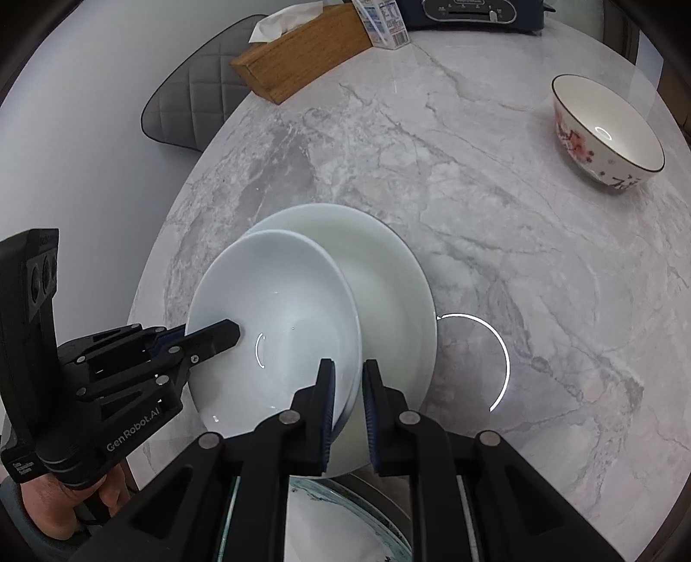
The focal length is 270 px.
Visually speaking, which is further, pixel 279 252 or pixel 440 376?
pixel 440 376

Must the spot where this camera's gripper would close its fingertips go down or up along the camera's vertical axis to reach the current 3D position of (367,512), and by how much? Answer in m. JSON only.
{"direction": "down", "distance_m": 0.097}

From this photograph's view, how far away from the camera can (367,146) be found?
0.748 ft

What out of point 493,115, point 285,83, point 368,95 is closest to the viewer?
point 493,115

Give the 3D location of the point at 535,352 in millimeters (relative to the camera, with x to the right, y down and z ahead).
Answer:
(124, 35, 140)

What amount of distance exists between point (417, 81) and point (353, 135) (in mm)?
119

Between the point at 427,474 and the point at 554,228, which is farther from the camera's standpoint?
the point at 554,228

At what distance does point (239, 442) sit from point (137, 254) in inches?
37.24

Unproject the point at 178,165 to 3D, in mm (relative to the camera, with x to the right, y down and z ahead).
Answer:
(-583, -464, 696)

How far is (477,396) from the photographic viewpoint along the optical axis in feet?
0.488

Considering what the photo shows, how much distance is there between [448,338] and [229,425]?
0.149 metres

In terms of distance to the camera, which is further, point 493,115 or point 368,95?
point 368,95

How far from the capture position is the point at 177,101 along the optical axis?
0.466 meters

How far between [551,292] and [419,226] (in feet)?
0.363

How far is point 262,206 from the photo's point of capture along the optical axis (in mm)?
263

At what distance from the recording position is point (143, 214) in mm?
662

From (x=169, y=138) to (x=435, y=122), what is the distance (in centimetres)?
72.8

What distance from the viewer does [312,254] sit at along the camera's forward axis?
0.418 feet

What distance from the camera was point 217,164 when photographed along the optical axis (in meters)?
0.336

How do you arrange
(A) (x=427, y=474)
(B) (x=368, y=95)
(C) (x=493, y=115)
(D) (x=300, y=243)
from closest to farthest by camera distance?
1. (A) (x=427, y=474)
2. (D) (x=300, y=243)
3. (C) (x=493, y=115)
4. (B) (x=368, y=95)

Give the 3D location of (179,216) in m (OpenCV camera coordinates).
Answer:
(-0.262, -0.131, 0.343)

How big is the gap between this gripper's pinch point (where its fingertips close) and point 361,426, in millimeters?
49

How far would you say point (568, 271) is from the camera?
13.9 cm

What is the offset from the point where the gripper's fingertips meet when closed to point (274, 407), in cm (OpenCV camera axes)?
(-4.6, 3.1, 2.3)

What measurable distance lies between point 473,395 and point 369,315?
0.087 meters

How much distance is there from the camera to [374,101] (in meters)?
0.243

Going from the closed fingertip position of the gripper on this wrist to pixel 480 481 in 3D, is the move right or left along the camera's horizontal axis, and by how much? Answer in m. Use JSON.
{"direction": "right", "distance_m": 0.036}
